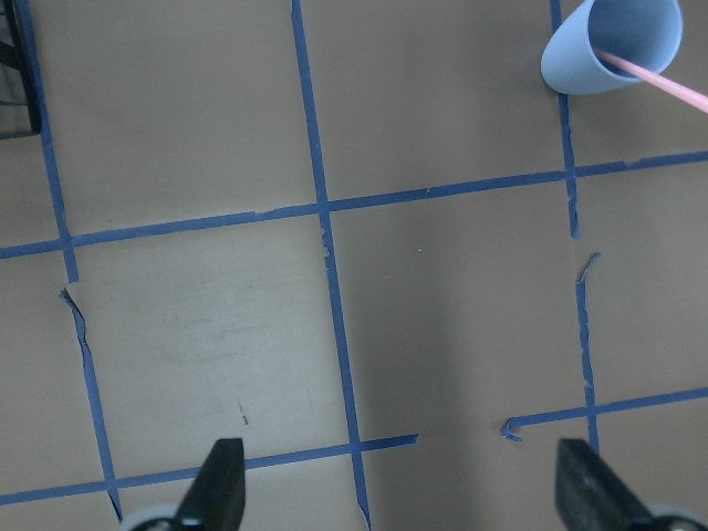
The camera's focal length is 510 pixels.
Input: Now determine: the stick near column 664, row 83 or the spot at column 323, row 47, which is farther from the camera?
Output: The spot at column 323, row 47, it's more distant.
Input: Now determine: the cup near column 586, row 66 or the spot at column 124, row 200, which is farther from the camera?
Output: The spot at column 124, row 200, it's more distant.
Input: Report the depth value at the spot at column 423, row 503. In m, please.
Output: Roughly 0.523 m.
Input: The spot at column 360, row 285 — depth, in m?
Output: 0.499 m from the camera.
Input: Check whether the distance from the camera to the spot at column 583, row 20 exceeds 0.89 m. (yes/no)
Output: No
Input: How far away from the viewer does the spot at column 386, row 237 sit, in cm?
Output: The spot at column 386, row 237 sits about 49.6 cm away.
